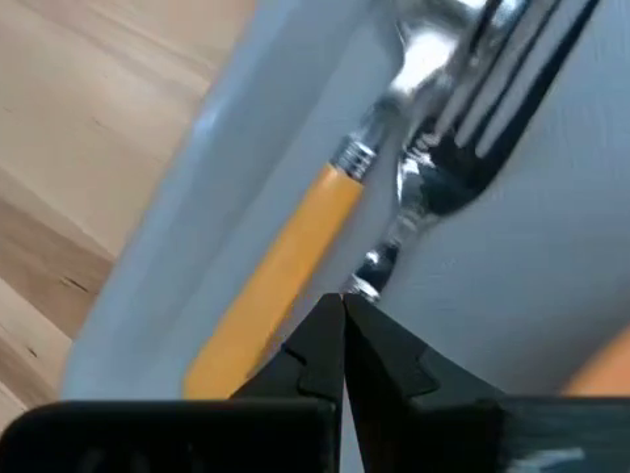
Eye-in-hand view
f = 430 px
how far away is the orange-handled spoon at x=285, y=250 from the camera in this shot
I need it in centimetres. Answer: 12.8 cm.
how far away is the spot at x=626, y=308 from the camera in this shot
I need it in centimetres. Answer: 11.2 cm.
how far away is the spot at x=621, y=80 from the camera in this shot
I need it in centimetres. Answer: 10.8 cm.
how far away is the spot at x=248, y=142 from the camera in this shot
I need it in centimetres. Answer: 13.0 cm.
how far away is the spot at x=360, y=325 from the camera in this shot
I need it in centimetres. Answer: 8.4 cm.
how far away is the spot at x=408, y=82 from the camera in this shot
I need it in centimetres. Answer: 11.8 cm.
